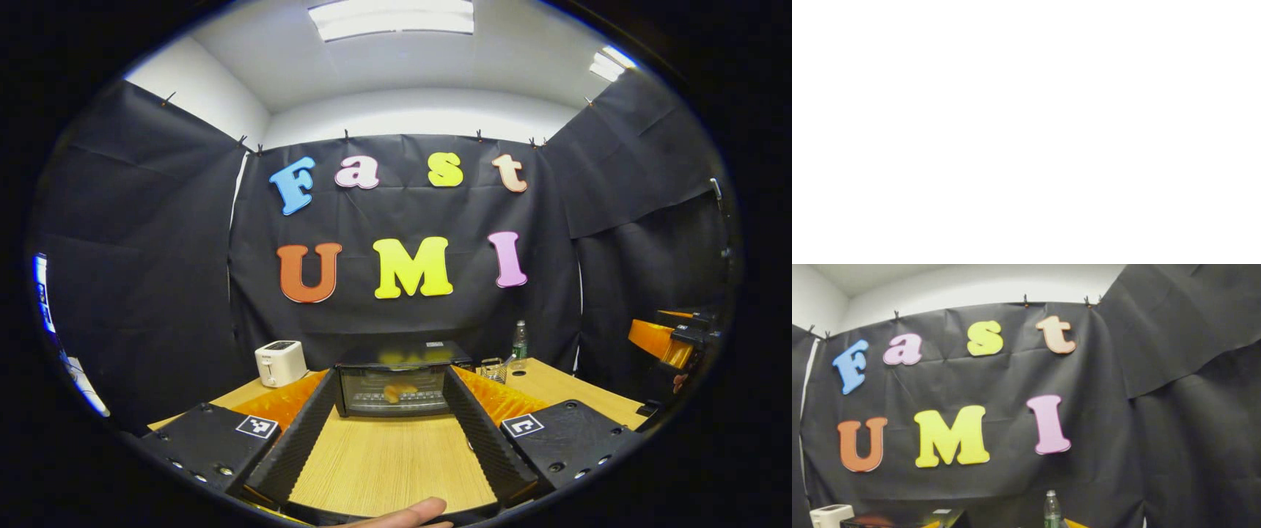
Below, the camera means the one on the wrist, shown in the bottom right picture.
Pixel (1092, 410) appears at a camera distance of 109.5 centimetres.
The estimated depth of pixel (1112, 370) from the camera is 117.0 centimetres.
Pixel (1112, 370) lies at a distance from pixel (1065, 328) of about 40.7 centimetres.
Between pixel (1092, 410) and pixel (929, 400), the distance is 82.9 centimetres.
The z-distance from the camera to pixel (810, 375) is 107.7 centimetres.
Measured from the camera, pixel (817, 450) is 88.3 centimetres away.
Between pixel (929, 400) and pixel (1065, 328), the one that lies farther from the camera is pixel (1065, 328).
